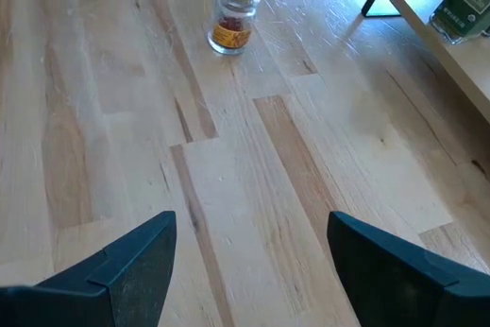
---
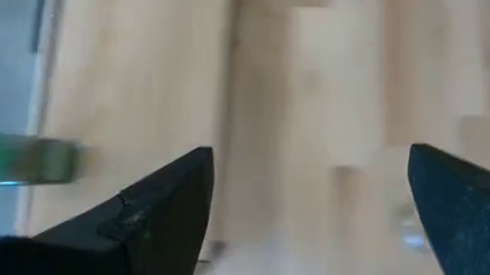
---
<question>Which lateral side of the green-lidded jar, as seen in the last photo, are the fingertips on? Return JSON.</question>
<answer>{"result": "right"}</answer>
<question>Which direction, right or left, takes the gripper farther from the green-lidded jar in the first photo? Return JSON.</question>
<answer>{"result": "left"}</answer>
